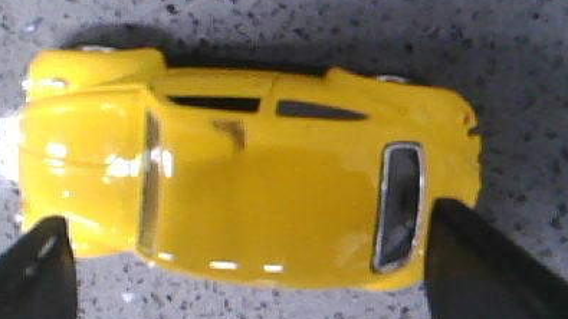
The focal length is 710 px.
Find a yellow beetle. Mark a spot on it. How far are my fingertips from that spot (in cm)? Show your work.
Where the fingertips would meet: at (262, 262), depth ≈ 11.7 cm
Yellow beetle: at (230, 174), depth ≈ 13.7 cm
Ahead = object depth - fingertip depth = 13.7 - 11.7 = 2.0 cm
Right of the fingertips ≈ -0.6 cm
Down from the fingertips ≈ -1.1 cm
Straight-line distance = √(ahead² + right² + down²) = √(2.0² + (-0.6)² + (-1.1)²) = 2.4 cm
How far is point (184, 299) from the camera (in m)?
0.181
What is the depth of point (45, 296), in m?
0.096
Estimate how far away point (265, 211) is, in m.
0.136
